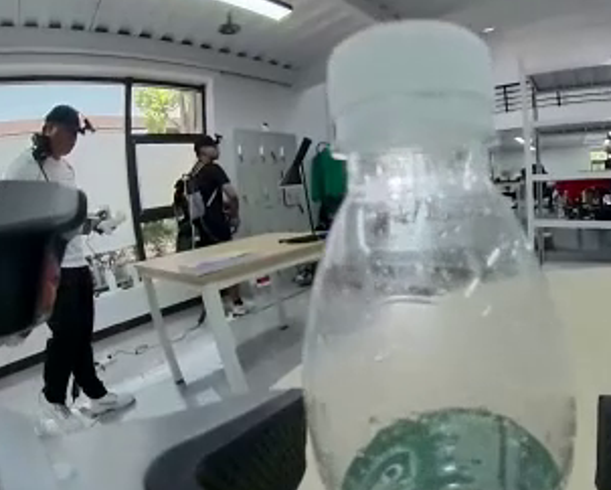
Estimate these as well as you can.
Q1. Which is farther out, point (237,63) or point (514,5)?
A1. point (237,63)

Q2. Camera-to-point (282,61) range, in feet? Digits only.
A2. 13.1

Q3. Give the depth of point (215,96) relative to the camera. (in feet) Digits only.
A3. 12.3

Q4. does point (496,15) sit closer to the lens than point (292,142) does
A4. Yes

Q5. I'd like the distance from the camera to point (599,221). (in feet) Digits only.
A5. 4.6

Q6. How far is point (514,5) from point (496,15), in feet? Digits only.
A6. 0.7

